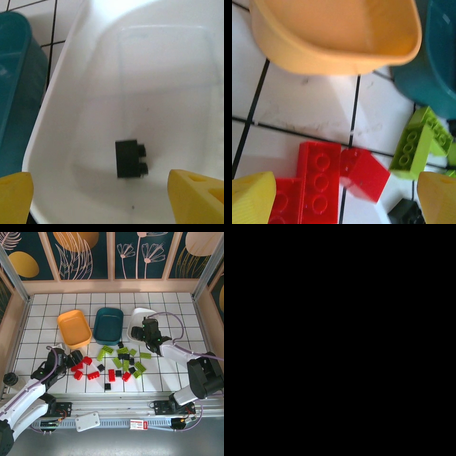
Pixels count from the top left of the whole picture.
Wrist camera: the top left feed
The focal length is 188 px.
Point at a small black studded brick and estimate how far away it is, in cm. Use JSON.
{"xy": [130, 159], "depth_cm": 15.6}
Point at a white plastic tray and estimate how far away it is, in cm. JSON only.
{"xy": [166, 67], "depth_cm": 21.0}
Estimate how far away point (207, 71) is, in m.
0.195
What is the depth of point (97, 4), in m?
0.201
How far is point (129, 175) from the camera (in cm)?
15.2
